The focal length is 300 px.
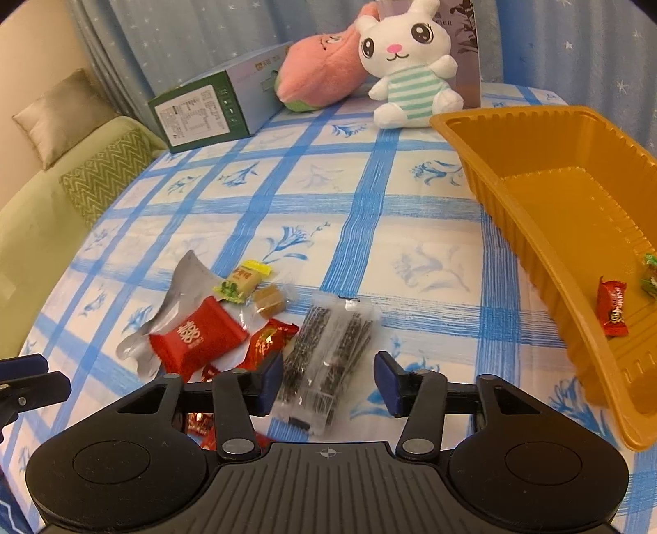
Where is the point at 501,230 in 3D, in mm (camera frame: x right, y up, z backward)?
(135, 42, -209)

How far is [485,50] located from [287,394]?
66.2 centimetres

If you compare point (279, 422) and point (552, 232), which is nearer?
point (279, 422)

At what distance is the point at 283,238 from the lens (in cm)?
27.6

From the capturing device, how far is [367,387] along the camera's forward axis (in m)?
0.176

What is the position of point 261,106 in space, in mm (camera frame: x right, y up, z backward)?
(-114, 310, -463)

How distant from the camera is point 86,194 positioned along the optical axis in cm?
87.6

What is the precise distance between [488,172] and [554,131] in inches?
6.31

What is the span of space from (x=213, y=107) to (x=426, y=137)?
34.1 cm

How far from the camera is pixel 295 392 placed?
0.164 metres

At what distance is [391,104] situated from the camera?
0.328 meters

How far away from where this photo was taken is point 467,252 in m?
0.218

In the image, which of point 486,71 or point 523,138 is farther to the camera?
point 486,71

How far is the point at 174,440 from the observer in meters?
0.055

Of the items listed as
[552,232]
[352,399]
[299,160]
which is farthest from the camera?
[299,160]

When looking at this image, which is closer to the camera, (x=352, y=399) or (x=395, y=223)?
(x=352, y=399)

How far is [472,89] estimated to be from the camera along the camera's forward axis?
1.117ft

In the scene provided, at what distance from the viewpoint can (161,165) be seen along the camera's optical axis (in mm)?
502

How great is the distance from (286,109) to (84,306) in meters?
0.473

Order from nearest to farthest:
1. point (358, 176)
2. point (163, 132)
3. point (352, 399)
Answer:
point (352, 399) → point (358, 176) → point (163, 132)

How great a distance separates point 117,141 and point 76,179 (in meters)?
0.240

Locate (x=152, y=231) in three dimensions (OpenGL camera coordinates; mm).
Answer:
(-229, 70, -353)

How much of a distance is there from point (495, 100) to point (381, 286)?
0.424 meters
